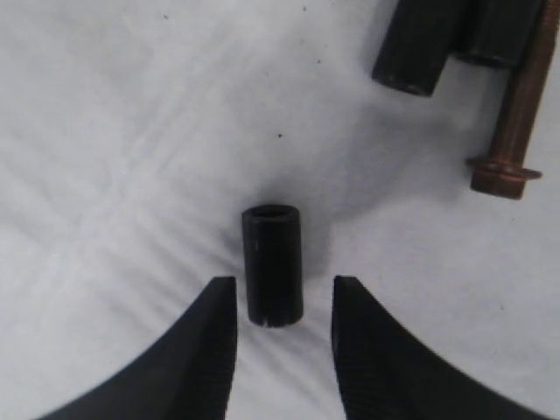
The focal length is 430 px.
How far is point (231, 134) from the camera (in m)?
0.130
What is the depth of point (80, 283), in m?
0.138
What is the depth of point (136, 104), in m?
0.126
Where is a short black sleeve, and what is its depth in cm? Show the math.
Location: (273, 263)
Edges: (270, 205), (276, 327)
Size in the image = √((276 - 270)² + (327 - 205)²) = 122 px
True size ≈ 3.7 cm
Distance = focal length × true size / size in the image = 430 × 3.7 / 122 = 13.0 cm
